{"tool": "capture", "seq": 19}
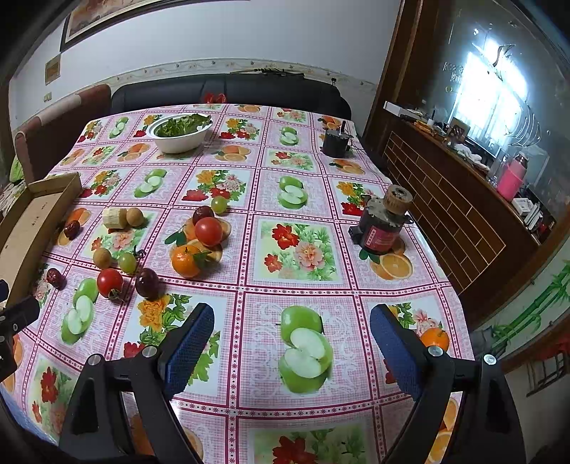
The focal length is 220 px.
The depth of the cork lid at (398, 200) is 22.0 cm.
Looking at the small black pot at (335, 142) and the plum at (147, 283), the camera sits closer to the plum.
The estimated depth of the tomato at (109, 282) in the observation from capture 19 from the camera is 15.9 cm.
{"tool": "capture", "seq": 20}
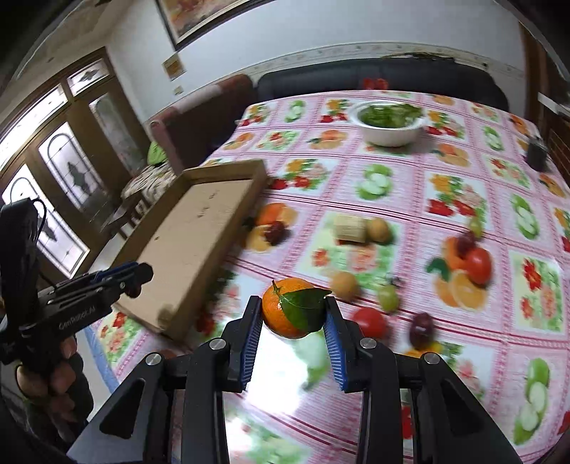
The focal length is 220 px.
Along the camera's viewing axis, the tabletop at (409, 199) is 25.1 cm out.
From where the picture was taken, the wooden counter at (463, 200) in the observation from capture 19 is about 63.5 cm away.
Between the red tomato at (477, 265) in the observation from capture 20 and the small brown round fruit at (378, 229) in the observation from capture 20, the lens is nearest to the red tomato.
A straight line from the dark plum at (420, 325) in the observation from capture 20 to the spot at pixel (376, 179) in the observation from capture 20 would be 22.0 cm long.
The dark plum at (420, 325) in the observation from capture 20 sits 13.9 cm from the camera.
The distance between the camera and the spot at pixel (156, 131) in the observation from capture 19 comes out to 36.0 cm.
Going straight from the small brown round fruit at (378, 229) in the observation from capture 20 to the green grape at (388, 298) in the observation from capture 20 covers 7.6 cm.
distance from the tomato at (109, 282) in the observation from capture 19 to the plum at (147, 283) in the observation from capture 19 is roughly 4.3 cm
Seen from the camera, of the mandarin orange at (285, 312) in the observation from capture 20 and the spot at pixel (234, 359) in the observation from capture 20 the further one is the mandarin orange at (285, 312) in the observation from capture 20.
